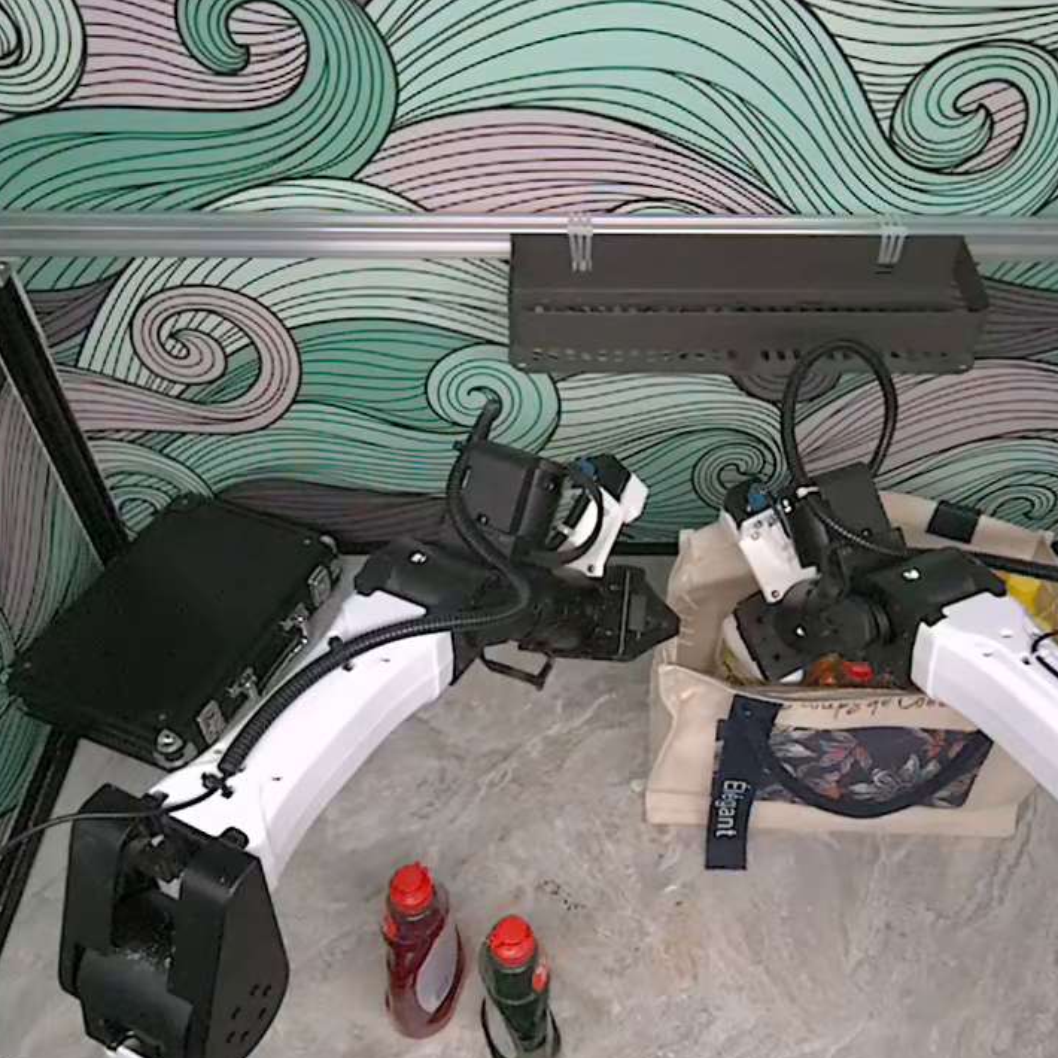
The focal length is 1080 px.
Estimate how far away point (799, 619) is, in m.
0.783
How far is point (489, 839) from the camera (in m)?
0.999
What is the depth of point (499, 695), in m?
1.109
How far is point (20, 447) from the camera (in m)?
1.086
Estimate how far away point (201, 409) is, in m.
1.138
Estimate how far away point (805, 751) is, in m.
0.918
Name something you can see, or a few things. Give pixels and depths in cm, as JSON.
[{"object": "dark green bottle red cap", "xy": [522, 1033], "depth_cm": 76.4}, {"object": "red liquid bottle red cap", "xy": [425, 966], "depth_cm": 79.5}, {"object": "black case", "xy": [151, 613], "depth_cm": 119.9}]
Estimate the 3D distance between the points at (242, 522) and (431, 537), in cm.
21.1
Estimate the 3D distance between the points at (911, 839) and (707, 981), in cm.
24.0
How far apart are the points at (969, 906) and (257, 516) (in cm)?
83.3
